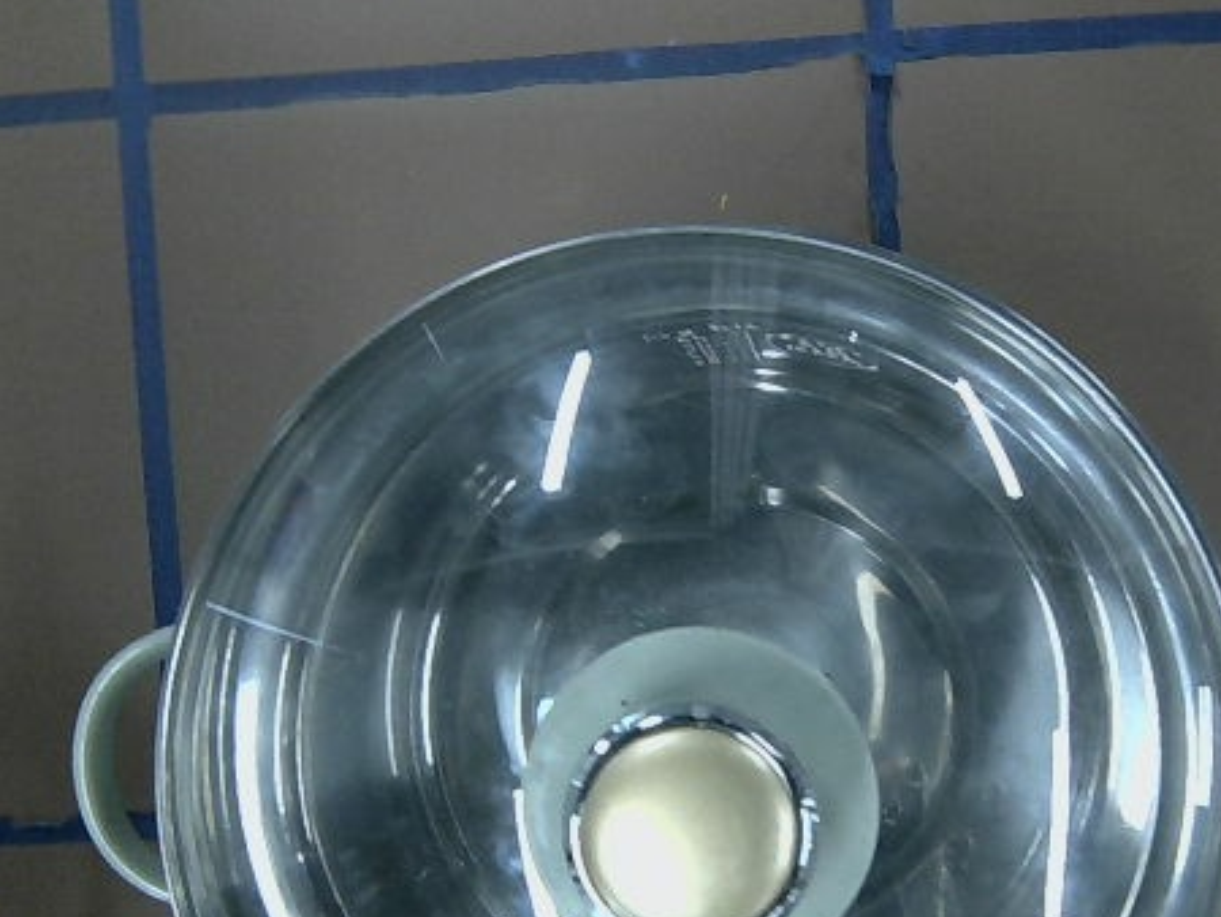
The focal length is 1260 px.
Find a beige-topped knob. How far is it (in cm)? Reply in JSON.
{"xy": [685, 817], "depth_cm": 21.8}
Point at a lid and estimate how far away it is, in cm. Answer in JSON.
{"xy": [709, 706], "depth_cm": 22.6}
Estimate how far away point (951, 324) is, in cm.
28.0
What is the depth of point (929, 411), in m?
0.310
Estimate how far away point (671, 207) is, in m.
0.406
